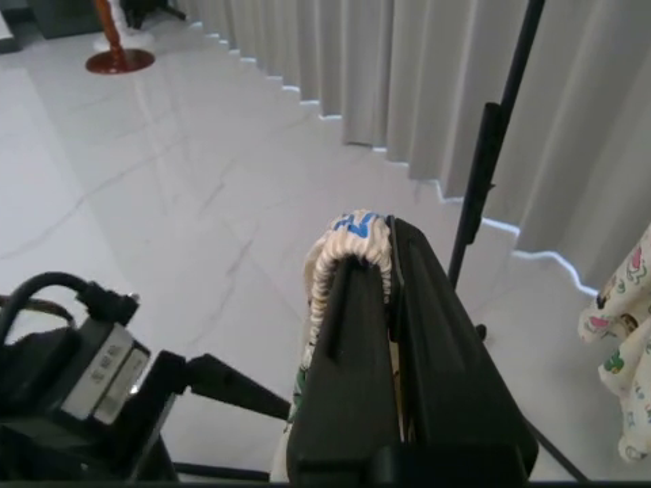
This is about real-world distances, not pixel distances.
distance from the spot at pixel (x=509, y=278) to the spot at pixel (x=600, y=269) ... 0.26 metres
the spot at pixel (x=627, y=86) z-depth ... 1.02 metres
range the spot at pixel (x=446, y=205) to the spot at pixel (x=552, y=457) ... 0.92 metres
